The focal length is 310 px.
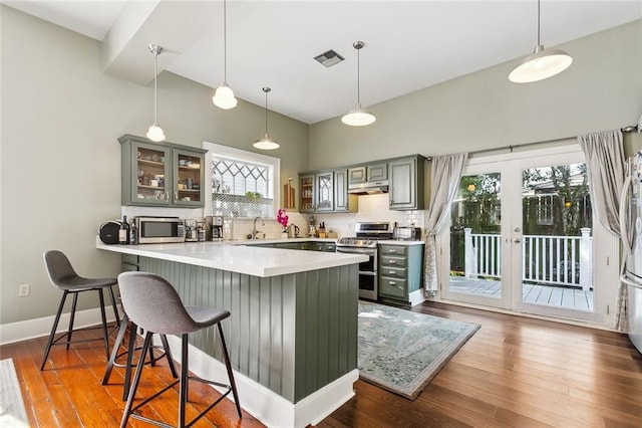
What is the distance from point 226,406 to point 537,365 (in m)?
2.42

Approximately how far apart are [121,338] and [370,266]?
3.33 metres

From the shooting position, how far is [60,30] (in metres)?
3.38

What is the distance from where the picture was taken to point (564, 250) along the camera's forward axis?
144 inches

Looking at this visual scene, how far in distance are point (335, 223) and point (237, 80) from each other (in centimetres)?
299

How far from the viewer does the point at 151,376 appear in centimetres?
232

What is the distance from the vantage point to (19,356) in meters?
2.66

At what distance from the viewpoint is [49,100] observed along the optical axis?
329 centimetres

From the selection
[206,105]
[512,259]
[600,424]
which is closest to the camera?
[600,424]

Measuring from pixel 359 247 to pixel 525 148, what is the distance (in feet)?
8.44

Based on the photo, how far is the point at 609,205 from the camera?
3.26 meters

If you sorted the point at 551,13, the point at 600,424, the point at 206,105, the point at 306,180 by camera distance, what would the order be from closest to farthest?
the point at 600,424 < the point at 551,13 < the point at 206,105 < the point at 306,180

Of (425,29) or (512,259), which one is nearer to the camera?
(425,29)

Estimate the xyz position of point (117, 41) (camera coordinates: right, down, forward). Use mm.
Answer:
(-2169, -1837, 3258)

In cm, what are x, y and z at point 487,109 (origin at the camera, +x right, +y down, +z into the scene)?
(228, -144, 419)

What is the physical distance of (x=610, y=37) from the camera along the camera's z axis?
3.37m

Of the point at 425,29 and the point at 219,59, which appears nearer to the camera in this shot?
the point at 425,29

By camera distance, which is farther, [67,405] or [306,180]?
[306,180]

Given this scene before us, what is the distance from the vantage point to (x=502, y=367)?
2453mm

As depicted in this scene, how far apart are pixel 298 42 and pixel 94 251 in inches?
135

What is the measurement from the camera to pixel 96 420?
1.79 meters

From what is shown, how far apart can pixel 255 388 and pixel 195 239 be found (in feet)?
9.30

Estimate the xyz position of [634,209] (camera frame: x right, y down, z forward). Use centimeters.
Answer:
(297, -4, 289)
